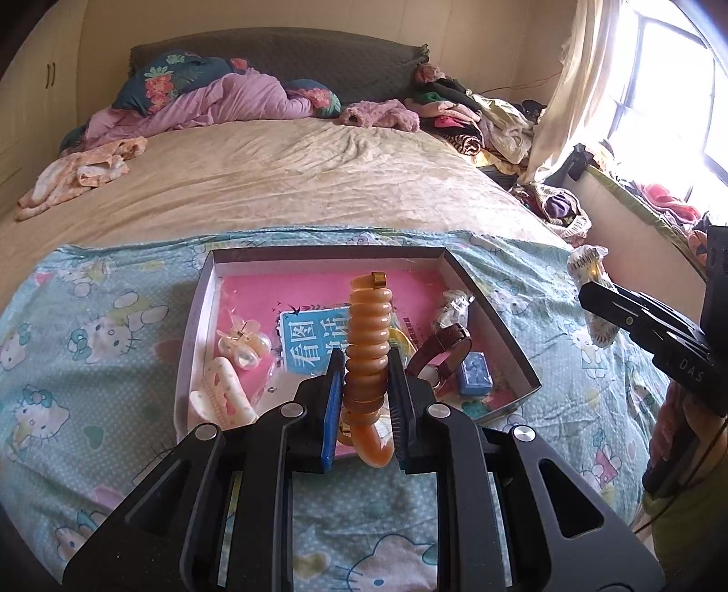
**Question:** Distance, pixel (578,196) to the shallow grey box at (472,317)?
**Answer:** As the crow flies, pixel (578,196) to the shallow grey box at (472,317) is 1.871m.

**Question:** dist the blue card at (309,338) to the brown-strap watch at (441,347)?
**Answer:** As the crow flies, the blue card at (309,338) to the brown-strap watch at (441,347) is 0.126m.

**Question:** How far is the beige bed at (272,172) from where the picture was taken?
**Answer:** The image puts the beige bed at (272,172) at a depth of 0.576m.

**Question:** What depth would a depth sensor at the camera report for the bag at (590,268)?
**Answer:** Relative to the camera, the bag at (590,268) sits at a depth of 0.140m.

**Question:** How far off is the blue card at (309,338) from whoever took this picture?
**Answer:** The blue card at (309,338) lies at roughly 0.261m from the camera.

